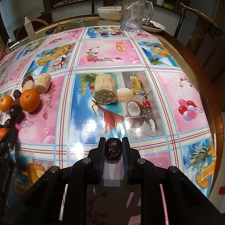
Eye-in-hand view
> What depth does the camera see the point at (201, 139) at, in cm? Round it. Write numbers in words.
Twelve centimetres.
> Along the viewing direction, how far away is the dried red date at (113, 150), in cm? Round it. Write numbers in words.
Eleven centimetres.
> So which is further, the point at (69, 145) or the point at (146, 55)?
The point at (146, 55).
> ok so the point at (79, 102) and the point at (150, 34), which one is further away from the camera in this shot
The point at (150, 34).
